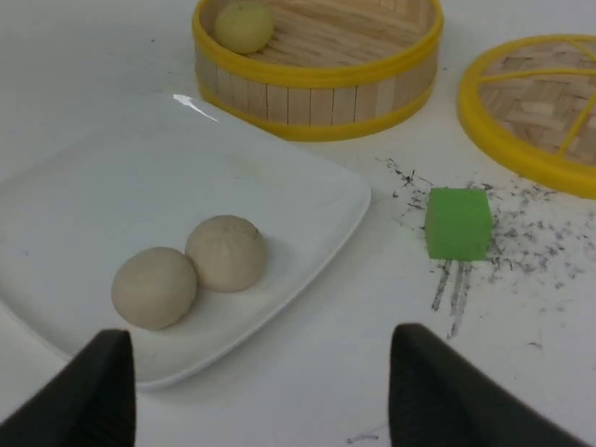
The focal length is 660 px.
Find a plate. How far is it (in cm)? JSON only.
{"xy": [172, 168], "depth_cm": 52.7}
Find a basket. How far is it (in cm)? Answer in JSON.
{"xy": [333, 83], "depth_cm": 51.4}
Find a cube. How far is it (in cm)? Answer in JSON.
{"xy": [460, 221], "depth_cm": 42.1}
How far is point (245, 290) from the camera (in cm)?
42.2
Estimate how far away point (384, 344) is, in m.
0.39
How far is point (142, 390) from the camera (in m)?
0.37
